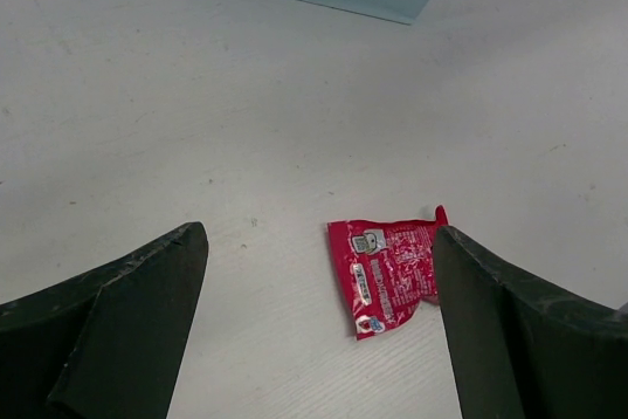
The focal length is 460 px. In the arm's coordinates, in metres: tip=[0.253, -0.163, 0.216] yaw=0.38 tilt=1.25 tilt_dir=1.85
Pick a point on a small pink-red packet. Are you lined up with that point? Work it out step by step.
Small pink-red packet: pixel (382, 261)
Spot straight below the gripper: (246, 299)
Error right in the picture ≈ 0.099 m
Error up in the picture ≈ 0.030 m
Picture right, in the arm's axes = (cos(yaw), sin(yaw)) = (cos(0.38), sin(0.38)) = (0.929, 0.371)
Picture up, in the arm's axes = (-sin(yaw), cos(yaw)) = (-0.371, 0.929)
Move = error right × picture right + error up × picture up = 0.099 × (0.929, 0.371) + 0.030 × (-0.371, 0.929) = (0.081, 0.065) m
Goal = tip + move = (0.253, -0.163) + (0.081, 0.065) = (0.334, -0.098) m
Distance to move = √(0.081² + 0.065²) = 0.104 m
Lined up (within 0.02 m)? 0.104 ≥ 0.02, so no
